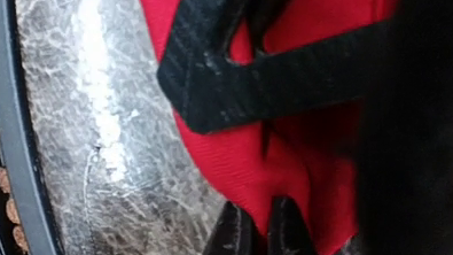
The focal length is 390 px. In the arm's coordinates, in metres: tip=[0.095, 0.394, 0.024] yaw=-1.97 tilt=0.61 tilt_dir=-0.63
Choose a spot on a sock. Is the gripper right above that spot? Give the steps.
Sock: pixel (290, 148)
Going straight down, the gripper lands at: (252, 199)
Gap right in the picture ≈ 0.007 m
Gap up in the picture ≈ 0.015 m
Picture right, in the arm's axes = (cos(yaw), sin(yaw)) = (cos(-1.97), sin(-1.97)) = (-0.389, -0.921)
Picture up, in the arm's axes = (-sin(yaw), cos(yaw)) = (0.921, -0.389)
Move = gap right × picture right + gap up × picture up = 0.007 × (-0.389, -0.921) + 0.015 × (0.921, -0.389) = (0.011, -0.012) m
Goal = tip + move = (0.095, 0.394) + (0.011, -0.012) = (0.106, 0.382) m
Length of the move = √(0.011² + (-0.012)²) = 0.016 m
Lined up (within 0.02 m)? 0.016 < 0.02, so yes
